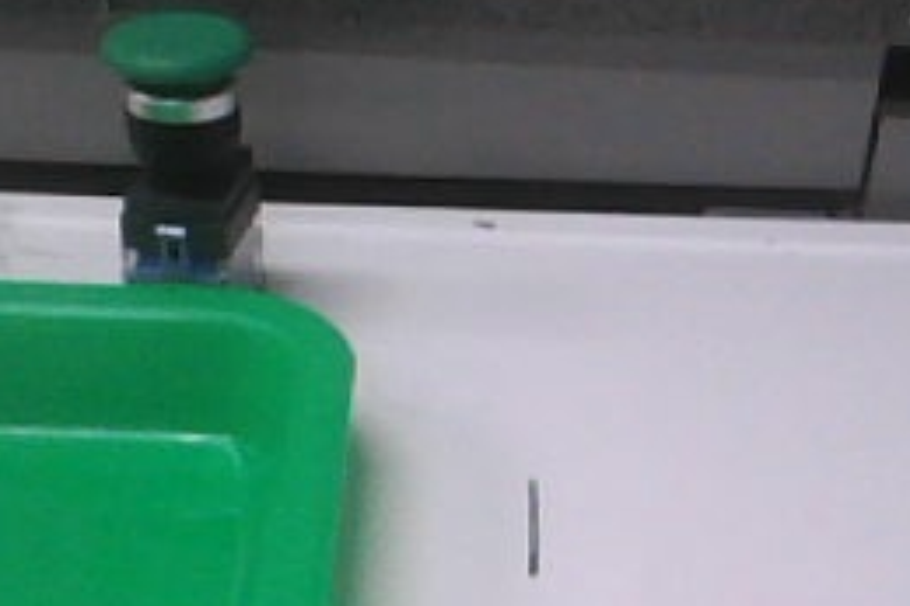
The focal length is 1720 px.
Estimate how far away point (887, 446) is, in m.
0.432
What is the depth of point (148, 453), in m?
0.415
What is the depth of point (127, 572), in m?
0.377
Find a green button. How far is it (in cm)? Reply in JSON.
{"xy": [166, 50], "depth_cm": 42.7}
